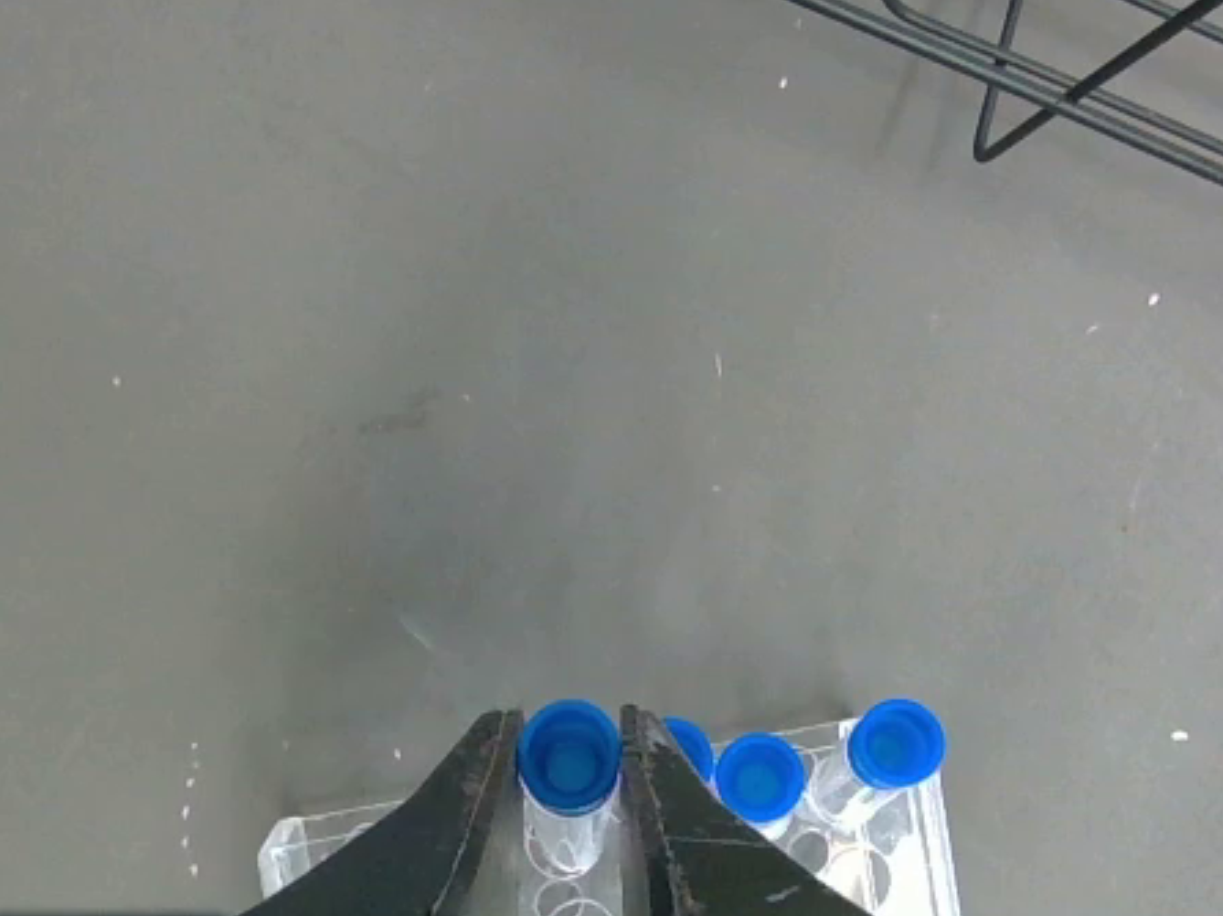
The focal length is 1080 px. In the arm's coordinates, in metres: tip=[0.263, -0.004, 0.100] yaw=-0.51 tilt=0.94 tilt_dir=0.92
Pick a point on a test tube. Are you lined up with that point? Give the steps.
Test tube: pixel (568, 750)
Going straight down, the gripper lands at: (566, 740)
Error right in the picture: about -0.002 m
Error up in the picture: about 0.000 m
Picture right, in the arm's axes = (cos(yaw), sin(yaw)) = (cos(-0.51), sin(-0.51)) = (0.873, -0.488)
Picture up, in the arm's axes = (-sin(yaw), cos(yaw)) = (0.488, 0.873)
Move = error right * picture right + error up * picture up = -0.002 * (0.873, -0.488) + 0.000 * (0.488, 0.873) = (-0.002, 0.001) m
Goal = tip + move = (0.263, -0.004) + (-0.002, 0.001) = (0.261, -0.003) m
Length of the move = sqrt((-0.002)^2 + 0.001^2) = 0.002 m
Lined up (within 0.02 m)? 0.002 < 0.02, so yes
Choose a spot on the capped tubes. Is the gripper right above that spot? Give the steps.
Capped tubes: pixel (760, 774)
Going straight down, the gripper lands at: (566, 740)
Error right in the picture: about 0.029 m
Error up in the picture: about -0.005 m
Picture right, in the arm's axes = (cos(yaw), sin(yaw)) = (cos(-0.51), sin(-0.51)) = (0.873, -0.488)
Picture up, in the arm's axes = (-sin(yaw), cos(yaw)) = (0.488, 0.873)
Move = error right * picture right + error up * picture up = 0.029 * (0.873, -0.488) + (-0.005) * (0.488, 0.873) = (0.023, -0.019) m
Goal = tip + move = (0.263, -0.004) + (0.023, -0.019) = (0.286, -0.023) m
Length of the move = sqrt(0.023^2 + (-0.019)^2) = 0.030 m
Lined up (within 0.02 m)? 0.030 >= 0.02, so no
